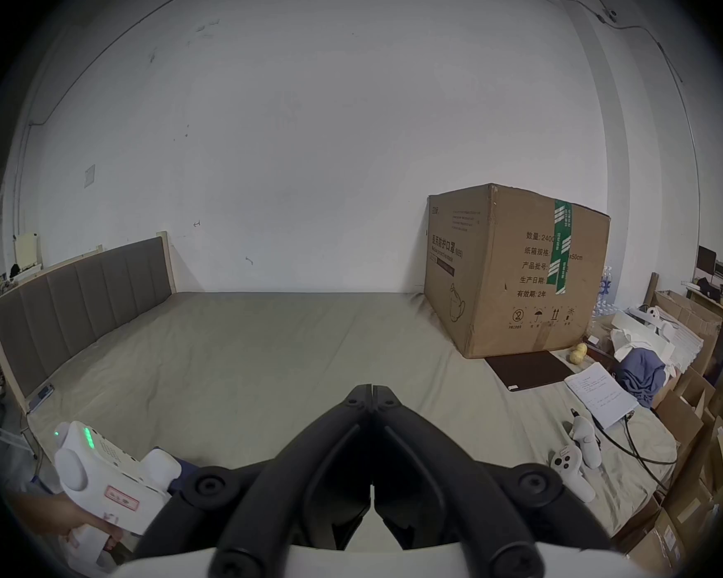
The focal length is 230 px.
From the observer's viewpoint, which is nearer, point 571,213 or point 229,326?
point 571,213

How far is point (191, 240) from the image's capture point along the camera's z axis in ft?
3.679

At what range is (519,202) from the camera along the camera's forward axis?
0.488 meters

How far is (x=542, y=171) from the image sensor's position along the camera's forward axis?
0.980 metres

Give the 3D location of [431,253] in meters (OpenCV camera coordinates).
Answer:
(0.329, -0.168, 1.060)

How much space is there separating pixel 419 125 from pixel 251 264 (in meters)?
1.118

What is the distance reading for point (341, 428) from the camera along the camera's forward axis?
7.5cm

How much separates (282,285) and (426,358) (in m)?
0.861

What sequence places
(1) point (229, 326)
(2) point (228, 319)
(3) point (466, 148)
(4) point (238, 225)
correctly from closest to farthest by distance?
(1) point (229, 326) < (2) point (228, 319) < (3) point (466, 148) < (4) point (238, 225)

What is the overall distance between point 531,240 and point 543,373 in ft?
1.260

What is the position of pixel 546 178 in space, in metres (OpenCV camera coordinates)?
(1.077, -0.654, 0.989)

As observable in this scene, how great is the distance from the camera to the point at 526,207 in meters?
0.490

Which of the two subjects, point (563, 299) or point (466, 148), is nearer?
point (563, 299)

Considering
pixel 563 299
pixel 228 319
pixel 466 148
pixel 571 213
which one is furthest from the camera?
pixel 466 148

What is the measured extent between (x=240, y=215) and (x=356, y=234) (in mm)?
623

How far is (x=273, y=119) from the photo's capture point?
3.061 feet

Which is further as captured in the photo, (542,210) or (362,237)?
(362,237)

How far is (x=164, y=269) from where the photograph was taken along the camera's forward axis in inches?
43.20

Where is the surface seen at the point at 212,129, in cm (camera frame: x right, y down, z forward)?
(-82.8, -86.9, 92.7)

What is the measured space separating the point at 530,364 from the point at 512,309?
0.616ft

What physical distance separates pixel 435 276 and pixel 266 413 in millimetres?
834

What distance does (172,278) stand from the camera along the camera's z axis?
1.175m

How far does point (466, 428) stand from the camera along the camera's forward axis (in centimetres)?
39.0
